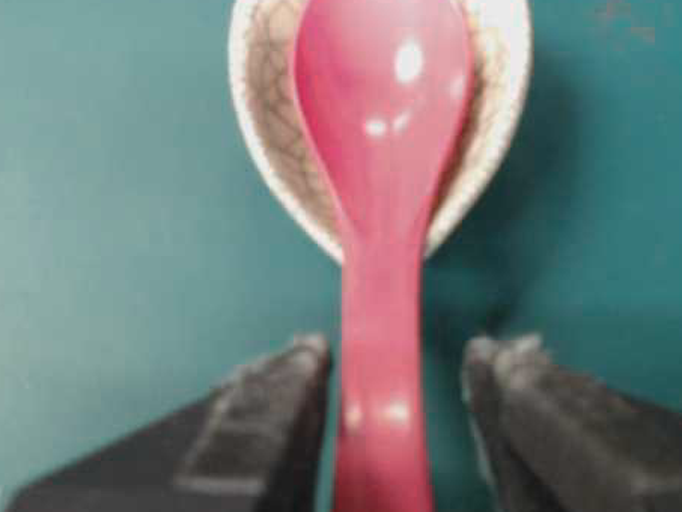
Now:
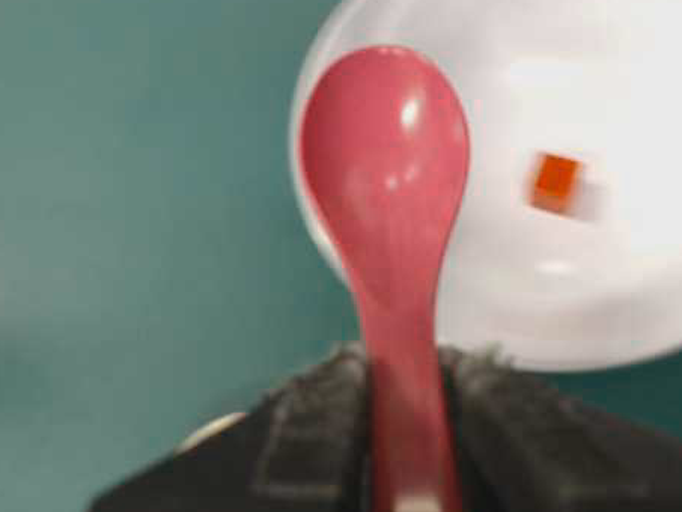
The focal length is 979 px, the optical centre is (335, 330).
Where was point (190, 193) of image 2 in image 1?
out of view
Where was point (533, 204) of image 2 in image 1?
out of view
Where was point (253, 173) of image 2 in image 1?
out of view
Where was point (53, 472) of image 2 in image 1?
[99, 7]
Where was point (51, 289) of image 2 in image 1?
out of view
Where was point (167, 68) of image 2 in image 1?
out of view
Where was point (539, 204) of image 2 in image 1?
out of view
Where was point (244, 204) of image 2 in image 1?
out of view
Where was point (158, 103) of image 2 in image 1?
out of view
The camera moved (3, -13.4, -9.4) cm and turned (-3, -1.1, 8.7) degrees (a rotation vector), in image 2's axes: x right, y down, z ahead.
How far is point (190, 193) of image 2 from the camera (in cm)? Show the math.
Same point in image 1: out of view, so can't triangulate
Depth ≈ 37.0 cm
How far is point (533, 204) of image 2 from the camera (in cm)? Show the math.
Same point in image 1: out of view, so can't triangulate
Depth ≈ 33.7 cm
